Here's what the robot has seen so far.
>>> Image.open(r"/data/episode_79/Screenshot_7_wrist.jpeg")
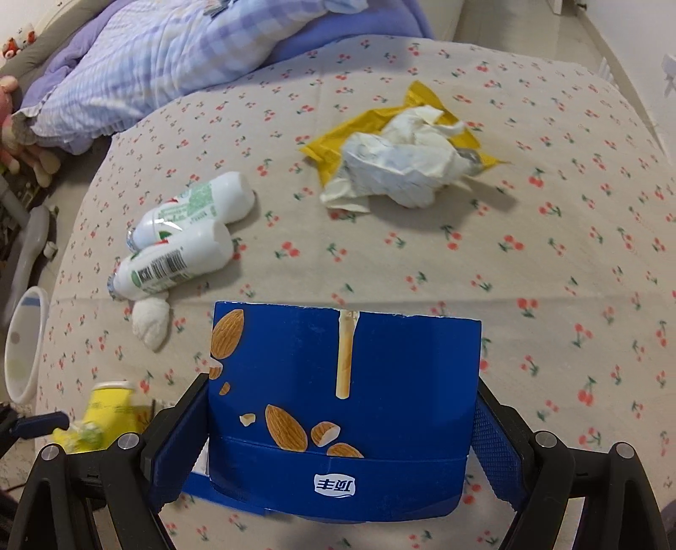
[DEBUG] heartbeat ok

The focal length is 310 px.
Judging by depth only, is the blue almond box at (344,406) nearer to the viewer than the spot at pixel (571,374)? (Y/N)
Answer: Y.
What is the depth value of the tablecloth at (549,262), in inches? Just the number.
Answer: 6.9
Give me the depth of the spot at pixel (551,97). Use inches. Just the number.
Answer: 9.0
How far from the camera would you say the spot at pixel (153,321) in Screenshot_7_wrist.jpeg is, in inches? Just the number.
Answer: 8.0
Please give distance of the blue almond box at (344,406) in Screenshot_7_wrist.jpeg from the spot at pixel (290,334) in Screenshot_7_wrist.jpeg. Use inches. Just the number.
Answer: 0.9
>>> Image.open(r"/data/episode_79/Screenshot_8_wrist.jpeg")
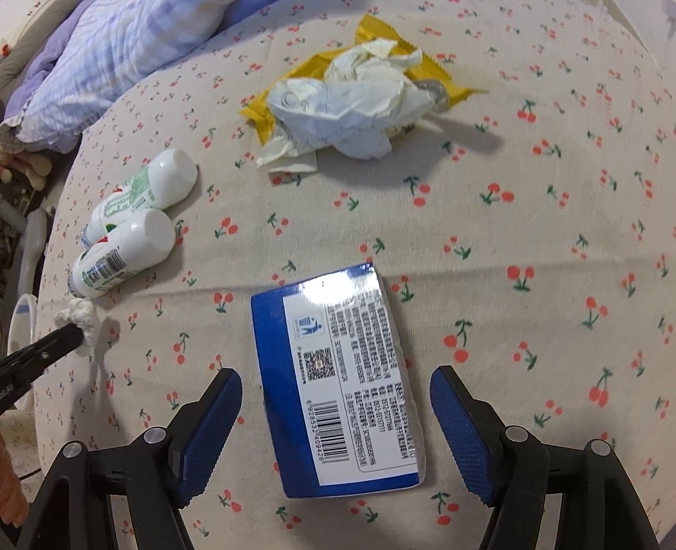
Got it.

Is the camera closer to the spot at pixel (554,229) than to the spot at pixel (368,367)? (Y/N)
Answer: N.
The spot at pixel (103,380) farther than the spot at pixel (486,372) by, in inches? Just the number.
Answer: 2.5
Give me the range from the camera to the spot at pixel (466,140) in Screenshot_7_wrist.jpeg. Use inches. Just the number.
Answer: 8.3
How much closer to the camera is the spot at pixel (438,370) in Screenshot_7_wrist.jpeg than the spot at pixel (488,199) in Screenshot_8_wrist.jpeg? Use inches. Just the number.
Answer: 2.6
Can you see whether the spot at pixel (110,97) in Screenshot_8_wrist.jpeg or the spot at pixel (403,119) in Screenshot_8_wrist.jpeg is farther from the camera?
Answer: spot at pixel (110,97) in Screenshot_8_wrist.jpeg
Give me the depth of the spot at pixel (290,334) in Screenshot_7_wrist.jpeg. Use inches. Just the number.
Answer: 3.2
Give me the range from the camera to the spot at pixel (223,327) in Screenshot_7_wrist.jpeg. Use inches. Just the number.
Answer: 3.4
